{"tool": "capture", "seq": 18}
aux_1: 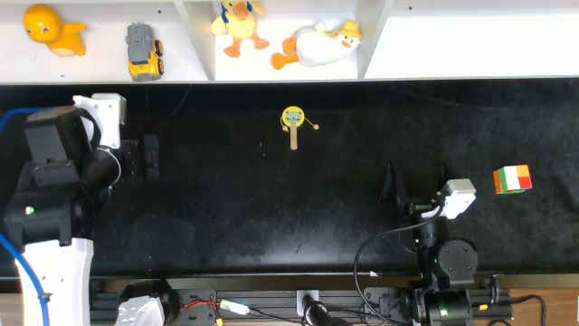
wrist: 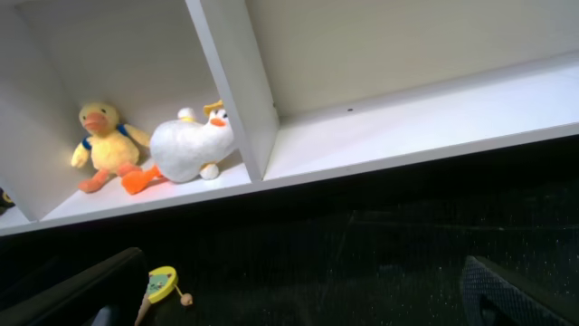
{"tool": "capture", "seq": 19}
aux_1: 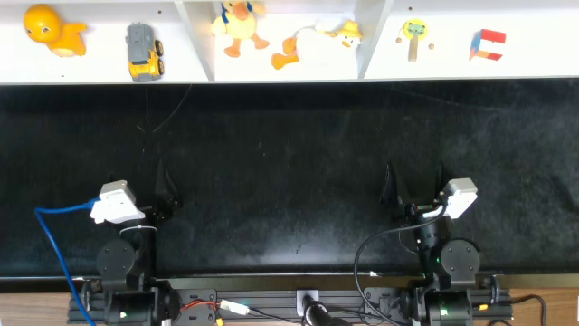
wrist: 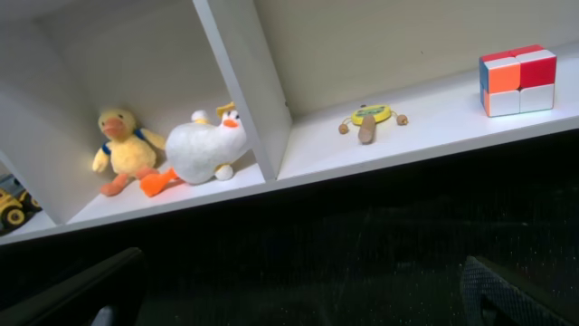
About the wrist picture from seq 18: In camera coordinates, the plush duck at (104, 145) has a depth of 17.0 inches.
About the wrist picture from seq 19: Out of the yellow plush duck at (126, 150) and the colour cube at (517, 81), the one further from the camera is the yellow plush duck.
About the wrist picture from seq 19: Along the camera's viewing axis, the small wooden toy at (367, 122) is 14.1 inches out.
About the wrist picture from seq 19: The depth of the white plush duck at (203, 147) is 13.6 inches.
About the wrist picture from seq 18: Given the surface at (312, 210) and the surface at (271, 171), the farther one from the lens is the surface at (312, 210).
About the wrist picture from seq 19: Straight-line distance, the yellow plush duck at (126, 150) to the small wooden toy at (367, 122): 13.9 inches.
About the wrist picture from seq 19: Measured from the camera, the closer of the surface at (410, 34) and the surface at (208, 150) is the surface at (208, 150).
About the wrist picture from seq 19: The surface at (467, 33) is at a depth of 16.6 inches.
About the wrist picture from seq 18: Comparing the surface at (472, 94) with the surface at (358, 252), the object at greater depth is the surface at (472, 94).
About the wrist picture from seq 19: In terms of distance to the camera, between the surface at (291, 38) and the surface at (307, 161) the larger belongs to the surface at (291, 38).
